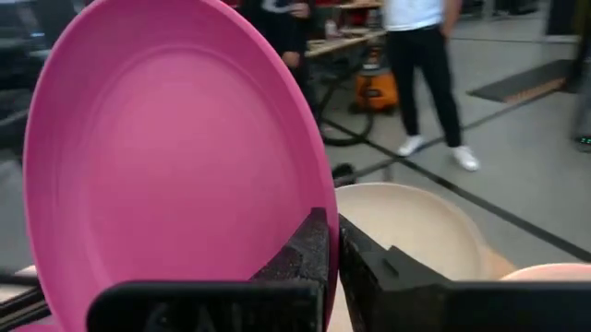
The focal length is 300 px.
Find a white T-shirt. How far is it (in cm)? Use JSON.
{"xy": [409, 14], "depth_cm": 170.1}
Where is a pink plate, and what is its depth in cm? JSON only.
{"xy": [177, 171], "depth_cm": 15.0}
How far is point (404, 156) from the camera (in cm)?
227.2
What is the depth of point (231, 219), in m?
0.141
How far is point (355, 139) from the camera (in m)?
2.611
